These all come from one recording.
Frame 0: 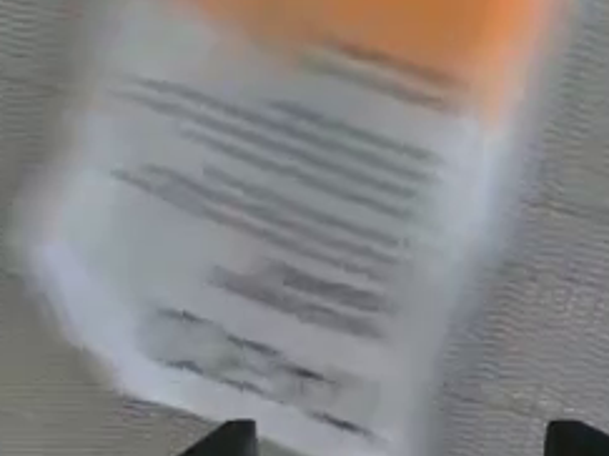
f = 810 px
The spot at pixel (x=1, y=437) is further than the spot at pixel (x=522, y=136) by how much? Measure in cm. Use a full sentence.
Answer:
The extra depth of the spot at pixel (x=1, y=437) over the spot at pixel (x=522, y=136) is 2.7 cm.
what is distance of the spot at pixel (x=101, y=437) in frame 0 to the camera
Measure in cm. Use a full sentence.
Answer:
The camera is separated from the spot at pixel (x=101, y=437) in frame 0 by 13.8 cm.
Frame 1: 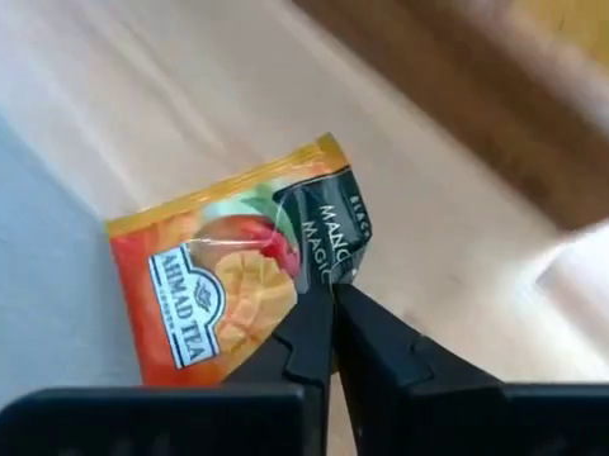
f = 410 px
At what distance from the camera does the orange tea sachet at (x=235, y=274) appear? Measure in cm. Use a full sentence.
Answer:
The orange tea sachet at (x=235, y=274) is at a depth of 10.6 cm.
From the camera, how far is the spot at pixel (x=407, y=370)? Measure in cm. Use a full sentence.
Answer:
From the viewpoint of this photo, the spot at pixel (x=407, y=370) is 6.2 cm away.
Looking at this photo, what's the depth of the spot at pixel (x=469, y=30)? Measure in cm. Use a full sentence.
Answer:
The camera sees the spot at pixel (x=469, y=30) at a depth of 12.0 cm.
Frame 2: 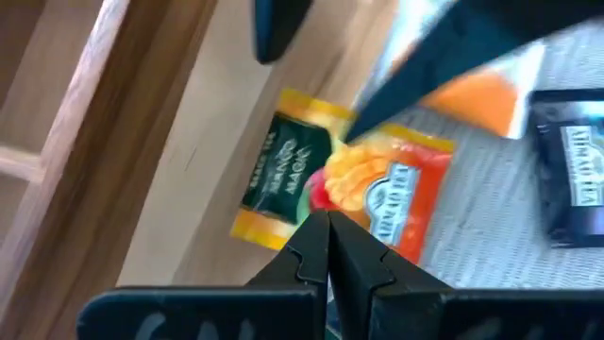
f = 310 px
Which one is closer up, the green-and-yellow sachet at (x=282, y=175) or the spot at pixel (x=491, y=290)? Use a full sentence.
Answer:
Of the green-and-yellow sachet at (x=282, y=175) and the spot at pixel (x=491, y=290), nearest the camera position is the spot at pixel (x=491, y=290).
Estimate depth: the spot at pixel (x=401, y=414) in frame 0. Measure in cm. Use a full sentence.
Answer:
Seen from the camera, the spot at pixel (x=401, y=414) in frame 0 lies at a depth of 12.5 cm.
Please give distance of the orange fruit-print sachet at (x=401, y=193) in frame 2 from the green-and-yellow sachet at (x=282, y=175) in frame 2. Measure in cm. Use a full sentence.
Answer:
distance from the orange fruit-print sachet at (x=401, y=193) in frame 2 to the green-and-yellow sachet at (x=282, y=175) in frame 2 is roughly 5.0 cm
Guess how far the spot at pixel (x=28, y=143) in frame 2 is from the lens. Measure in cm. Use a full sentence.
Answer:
From where the picture was taken, the spot at pixel (x=28, y=143) in frame 2 is about 13.9 cm away.
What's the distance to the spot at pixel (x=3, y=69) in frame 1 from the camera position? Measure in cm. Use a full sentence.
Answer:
The camera is separated from the spot at pixel (x=3, y=69) in frame 1 by 13.5 cm.
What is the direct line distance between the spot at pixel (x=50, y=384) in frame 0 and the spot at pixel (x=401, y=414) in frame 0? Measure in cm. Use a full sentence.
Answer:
Measured in 3D, the distance from the spot at pixel (x=50, y=384) in frame 0 to the spot at pixel (x=401, y=414) in frame 0 is 6.1 cm.
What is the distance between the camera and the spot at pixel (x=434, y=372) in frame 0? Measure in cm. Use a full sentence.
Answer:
The distance between the lens and the spot at pixel (x=434, y=372) in frame 0 is 12.4 cm.
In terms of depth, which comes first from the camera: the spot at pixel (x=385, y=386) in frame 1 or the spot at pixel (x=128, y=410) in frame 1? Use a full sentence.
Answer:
When the spot at pixel (x=385, y=386) in frame 1 and the spot at pixel (x=128, y=410) in frame 1 are compared by distance to the camera, the closer is the spot at pixel (x=128, y=410) in frame 1.
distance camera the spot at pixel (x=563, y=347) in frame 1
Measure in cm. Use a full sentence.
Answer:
In camera coordinates, the spot at pixel (x=563, y=347) in frame 1 has a depth of 13.7 cm.
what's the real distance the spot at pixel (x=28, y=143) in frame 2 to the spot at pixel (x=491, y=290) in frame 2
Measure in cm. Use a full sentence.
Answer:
The distance from the spot at pixel (x=28, y=143) in frame 2 to the spot at pixel (x=491, y=290) in frame 2 is 18.3 cm.
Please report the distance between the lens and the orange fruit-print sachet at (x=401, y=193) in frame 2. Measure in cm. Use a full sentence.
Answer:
Measured from the camera, the orange fruit-print sachet at (x=401, y=193) in frame 2 is 12.5 cm away.
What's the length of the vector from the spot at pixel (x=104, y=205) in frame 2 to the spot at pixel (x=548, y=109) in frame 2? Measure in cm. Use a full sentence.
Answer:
The direct distance between the spot at pixel (x=104, y=205) in frame 2 and the spot at pixel (x=548, y=109) in frame 2 works out to 19.5 cm.
